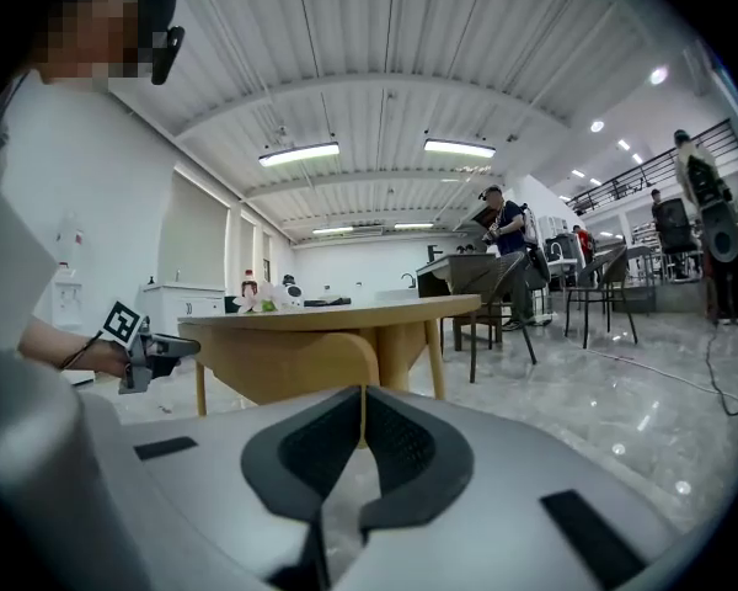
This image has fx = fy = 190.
Report the depth value at the spot at pixel (255, 208). Report lengths in m. No need to be exact.
3.7m
Tell me the distance from the viewpoint to the spot at pixel (212, 196). Report lengths in m. No need to be exact.
2.6m
Order the spot at pixel (383, 310) and the spot at pixel (249, 192) by distance to the camera: which is closest?
The spot at pixel (383, 310)
What distance is the spot at pixel (349, 219) from the camera at? Report lengths in m. No need to be exact.
5.0m
If you measured from the camera, would the table near (306, 345) or the spot at pixel (354, 191) be closer?
The table near (306, 345)
Need depth of the spot at pixel (322, 188) from the camera. Report lengths in m. No need to be exact.
3.7m
Straight-line distance, the spot at pixel (322, 188) to the table near (306, 345)? Report lengths in m. No need to be exact.
4.4m
